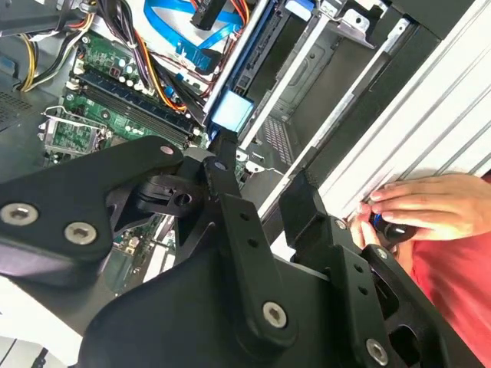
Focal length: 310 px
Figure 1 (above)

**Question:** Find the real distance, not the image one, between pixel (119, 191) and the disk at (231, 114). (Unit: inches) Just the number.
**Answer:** 6.0

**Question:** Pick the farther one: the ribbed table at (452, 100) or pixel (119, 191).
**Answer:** ribbed table at (452, 100)

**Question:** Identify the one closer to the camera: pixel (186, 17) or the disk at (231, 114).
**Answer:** disk at (231, 114)

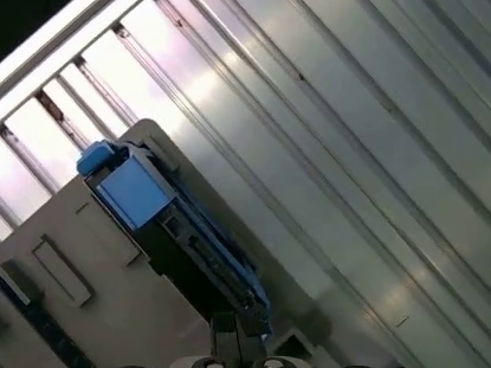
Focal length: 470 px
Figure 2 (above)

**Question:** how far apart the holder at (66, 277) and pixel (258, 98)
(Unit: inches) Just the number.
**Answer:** 7.8

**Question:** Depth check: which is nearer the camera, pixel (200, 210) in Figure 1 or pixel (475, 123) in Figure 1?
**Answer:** pixel (200, 210) in Figure 1

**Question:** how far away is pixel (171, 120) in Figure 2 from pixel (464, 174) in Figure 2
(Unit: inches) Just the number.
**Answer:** 9.2

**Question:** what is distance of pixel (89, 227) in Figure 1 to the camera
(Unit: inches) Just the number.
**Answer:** 2.6

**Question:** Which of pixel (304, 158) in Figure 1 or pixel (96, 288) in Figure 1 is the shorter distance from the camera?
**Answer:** pixel (96, 288) in Figure 1

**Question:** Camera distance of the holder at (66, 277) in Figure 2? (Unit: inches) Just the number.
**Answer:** 13.4

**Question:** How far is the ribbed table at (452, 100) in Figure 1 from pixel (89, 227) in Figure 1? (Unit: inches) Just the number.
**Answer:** 17.3

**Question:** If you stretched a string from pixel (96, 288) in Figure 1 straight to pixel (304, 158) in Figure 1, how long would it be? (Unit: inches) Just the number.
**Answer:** 7.3

